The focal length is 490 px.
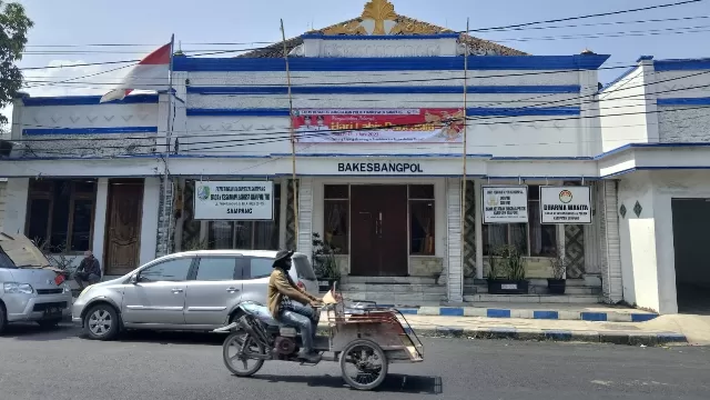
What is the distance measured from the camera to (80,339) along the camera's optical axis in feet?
28.0

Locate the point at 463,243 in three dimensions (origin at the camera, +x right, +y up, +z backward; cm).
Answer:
(289, -117, -1309)

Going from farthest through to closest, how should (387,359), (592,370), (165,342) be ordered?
(165,342)
(592,370)
(387,359)

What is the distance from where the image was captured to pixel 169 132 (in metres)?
14.1

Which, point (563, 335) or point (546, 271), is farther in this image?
point (546, 271)

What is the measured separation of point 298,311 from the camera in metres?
6.20

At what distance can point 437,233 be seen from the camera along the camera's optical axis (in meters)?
14.5

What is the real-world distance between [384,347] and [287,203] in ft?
30.1

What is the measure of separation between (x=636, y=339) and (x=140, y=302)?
358 inches

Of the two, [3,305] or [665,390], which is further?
[3,305]

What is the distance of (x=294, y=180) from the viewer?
12.9m

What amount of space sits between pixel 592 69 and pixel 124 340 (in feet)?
46.3

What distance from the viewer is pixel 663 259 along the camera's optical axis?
11.2 metres

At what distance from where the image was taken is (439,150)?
14328mm

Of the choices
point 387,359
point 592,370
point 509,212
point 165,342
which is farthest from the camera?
point 509,212

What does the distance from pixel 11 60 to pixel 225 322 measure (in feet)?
35.7

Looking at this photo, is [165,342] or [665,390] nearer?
[665,390]

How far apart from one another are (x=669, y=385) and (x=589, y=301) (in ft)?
23.8

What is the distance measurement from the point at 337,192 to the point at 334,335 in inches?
359

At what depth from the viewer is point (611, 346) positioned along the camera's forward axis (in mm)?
9023

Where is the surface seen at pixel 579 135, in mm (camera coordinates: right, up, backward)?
(6526, 1885, -14219)

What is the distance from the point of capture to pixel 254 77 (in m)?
15.1

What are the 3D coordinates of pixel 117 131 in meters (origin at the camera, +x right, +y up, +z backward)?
(-7.16, 2.05, -14.72)
